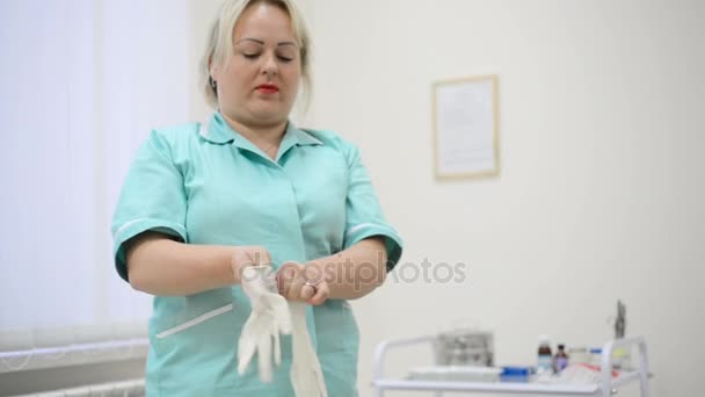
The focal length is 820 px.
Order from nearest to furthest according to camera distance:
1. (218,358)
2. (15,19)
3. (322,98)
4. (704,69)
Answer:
1. (218,358)
2. (15,19)
3. (704,69)
4. (322,98)

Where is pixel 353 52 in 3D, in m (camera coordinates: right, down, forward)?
(0.00, -0.55, 3.09)

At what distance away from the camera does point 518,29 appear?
276cm

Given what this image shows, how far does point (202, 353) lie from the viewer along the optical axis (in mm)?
1028

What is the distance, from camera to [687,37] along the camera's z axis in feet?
8.21

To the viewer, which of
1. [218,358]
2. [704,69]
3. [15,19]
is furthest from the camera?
[704,69]

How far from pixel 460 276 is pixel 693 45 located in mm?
1035

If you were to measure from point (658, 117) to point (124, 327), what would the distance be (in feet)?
5.61

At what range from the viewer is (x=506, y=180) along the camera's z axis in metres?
2.77

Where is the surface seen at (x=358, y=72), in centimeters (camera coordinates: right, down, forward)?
(2, -47, 307)

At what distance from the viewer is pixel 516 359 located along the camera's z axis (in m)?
2.72

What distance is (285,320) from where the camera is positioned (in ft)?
3.17

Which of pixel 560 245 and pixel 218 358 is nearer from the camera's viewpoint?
pixel 218 358

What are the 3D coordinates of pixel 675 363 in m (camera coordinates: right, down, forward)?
(0.98, 0.50, 2.47)

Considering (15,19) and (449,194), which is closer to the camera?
(15,19)

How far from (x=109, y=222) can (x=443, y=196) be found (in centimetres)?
121

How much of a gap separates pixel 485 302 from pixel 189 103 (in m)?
1.19

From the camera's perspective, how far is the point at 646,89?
2559 millimetres

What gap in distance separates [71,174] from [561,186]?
153 cm

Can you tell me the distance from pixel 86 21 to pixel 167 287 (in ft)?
4.56

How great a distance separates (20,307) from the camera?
6.24 feet

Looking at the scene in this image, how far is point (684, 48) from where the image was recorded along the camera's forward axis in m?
2.51

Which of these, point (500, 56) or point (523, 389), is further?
point (500, 56)
